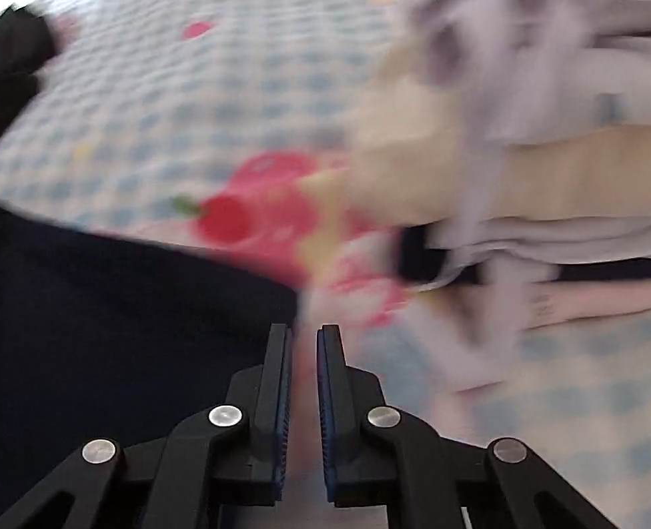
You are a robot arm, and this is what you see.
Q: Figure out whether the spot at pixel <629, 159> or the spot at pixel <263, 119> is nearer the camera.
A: The spot at pixel <629, 159>.
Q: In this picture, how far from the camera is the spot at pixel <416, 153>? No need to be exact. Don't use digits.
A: Thirteen centimetres.
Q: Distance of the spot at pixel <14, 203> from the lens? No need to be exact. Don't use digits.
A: Twenty-two centimetres.
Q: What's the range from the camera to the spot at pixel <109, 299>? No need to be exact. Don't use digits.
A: Sixteen centimetres.
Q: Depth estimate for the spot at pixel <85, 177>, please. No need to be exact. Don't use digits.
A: Twenty-two centimetres.
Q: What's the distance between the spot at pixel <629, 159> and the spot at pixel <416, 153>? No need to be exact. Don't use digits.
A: Seven centimetres.
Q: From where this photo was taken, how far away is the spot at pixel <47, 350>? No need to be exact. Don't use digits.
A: Fourteen centimetres.
